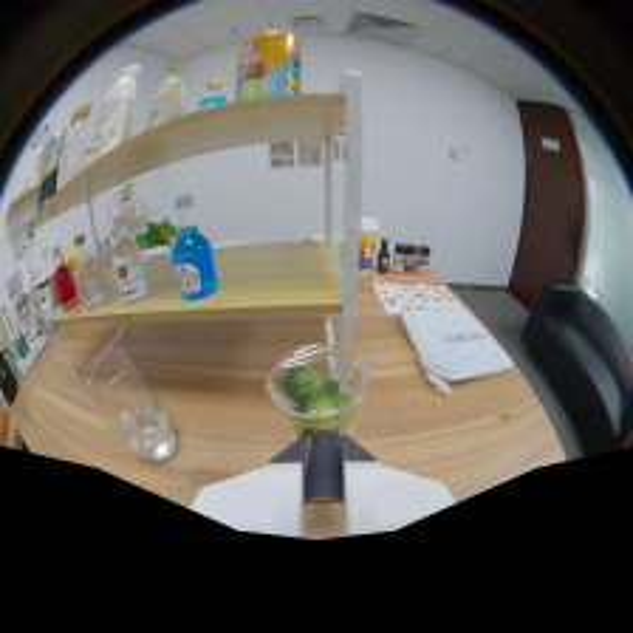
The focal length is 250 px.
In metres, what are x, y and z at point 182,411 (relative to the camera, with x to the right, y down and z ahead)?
(-0.185, 0.128, 0.287)

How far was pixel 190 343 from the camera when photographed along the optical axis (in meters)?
0.413

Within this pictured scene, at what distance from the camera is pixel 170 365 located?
1.184 feet

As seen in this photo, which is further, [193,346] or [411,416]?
[193,346]

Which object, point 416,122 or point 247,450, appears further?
point 416,122

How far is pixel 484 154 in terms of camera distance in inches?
58.37

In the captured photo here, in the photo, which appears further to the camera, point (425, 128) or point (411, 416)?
point (425, 128)

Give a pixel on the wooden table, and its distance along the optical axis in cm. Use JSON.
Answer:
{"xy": [481, 425], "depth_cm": 25.3}

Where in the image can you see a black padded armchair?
(583,354)

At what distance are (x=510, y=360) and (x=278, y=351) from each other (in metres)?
0.410

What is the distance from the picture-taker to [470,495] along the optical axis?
0.568 ft

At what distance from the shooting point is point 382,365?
0.364 metres

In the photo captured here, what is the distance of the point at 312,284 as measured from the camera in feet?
0.782

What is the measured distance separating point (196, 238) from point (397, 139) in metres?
2.044

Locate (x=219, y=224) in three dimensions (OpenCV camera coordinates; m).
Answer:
(-0.825, -0.792, 1.870)

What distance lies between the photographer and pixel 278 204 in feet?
5.947

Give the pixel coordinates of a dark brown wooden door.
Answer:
(549, 185)

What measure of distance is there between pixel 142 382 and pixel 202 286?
11.5 centimetres

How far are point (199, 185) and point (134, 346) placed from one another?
5.957ft

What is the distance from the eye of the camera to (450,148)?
1.508 meters
